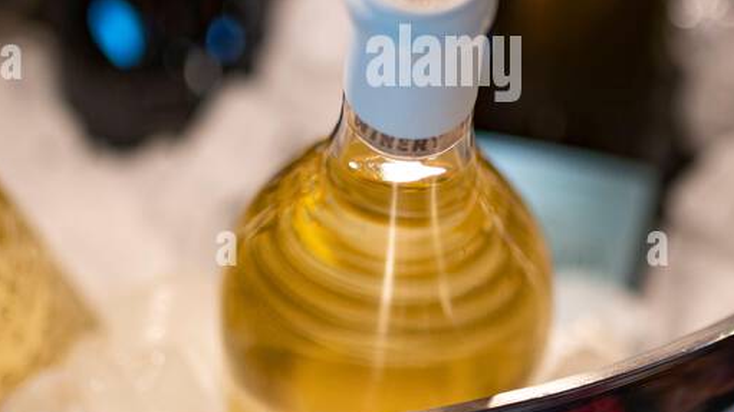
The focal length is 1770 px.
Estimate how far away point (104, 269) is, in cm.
52.8
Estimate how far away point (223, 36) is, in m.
0.638
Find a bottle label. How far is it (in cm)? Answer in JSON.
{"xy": [582, 203], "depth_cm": 51.3}
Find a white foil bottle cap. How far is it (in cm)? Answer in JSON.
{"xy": [417, 29], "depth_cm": 35.1}
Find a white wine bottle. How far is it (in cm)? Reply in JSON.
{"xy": [392, 216], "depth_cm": 41.3}
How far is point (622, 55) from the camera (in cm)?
62.9
